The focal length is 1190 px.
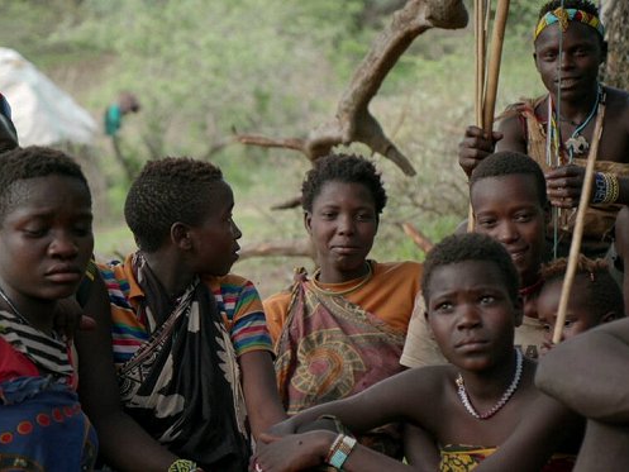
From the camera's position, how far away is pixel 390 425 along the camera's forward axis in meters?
3.64

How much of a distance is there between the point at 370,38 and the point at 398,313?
13252 millimetres

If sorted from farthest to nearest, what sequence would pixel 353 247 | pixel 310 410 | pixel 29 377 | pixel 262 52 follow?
pixel 262 52
pixel 353 247
pixel 310 410
pixel 29 377

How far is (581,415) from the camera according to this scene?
10.1 feet

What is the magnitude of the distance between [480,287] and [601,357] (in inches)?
19.9

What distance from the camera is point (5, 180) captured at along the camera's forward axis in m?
2.99

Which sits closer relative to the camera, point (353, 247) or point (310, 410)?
point (310, 410)

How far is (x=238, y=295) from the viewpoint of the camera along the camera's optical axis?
3575 mm

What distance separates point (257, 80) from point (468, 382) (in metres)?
13.2

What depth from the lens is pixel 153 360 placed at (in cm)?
341

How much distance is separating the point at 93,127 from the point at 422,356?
14.7 metres

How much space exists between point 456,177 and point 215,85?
8575 mm

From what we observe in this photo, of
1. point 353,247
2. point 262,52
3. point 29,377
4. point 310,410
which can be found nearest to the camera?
point 29,377

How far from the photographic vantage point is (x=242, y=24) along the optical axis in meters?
17.3

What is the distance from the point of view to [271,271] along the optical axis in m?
10.6

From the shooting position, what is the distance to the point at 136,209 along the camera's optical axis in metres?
3.58

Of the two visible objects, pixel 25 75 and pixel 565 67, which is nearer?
pixel 565 67

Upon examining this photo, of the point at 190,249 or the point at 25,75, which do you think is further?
the point at 25,75

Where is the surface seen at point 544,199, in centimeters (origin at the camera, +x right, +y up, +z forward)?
(79, 13, 412)

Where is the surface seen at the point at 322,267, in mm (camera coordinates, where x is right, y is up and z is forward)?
(26, -111, 4163)

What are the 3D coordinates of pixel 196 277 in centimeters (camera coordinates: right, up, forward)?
(-35, -13, 355)

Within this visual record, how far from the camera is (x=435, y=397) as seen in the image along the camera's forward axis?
338cm

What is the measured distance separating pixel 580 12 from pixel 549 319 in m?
1.52
